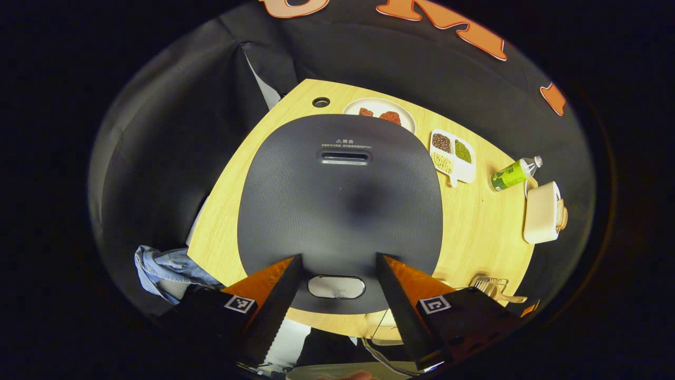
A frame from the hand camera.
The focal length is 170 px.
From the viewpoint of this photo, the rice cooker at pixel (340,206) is 155 mm away.
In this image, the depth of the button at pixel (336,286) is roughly 139 mm.
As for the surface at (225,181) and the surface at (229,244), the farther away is the surface at (225,181).
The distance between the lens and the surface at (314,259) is 143 mm.
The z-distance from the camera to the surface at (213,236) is 342 mm.
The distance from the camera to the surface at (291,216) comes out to 153 mm.
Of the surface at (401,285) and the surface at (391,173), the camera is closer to the surface at (401,285).
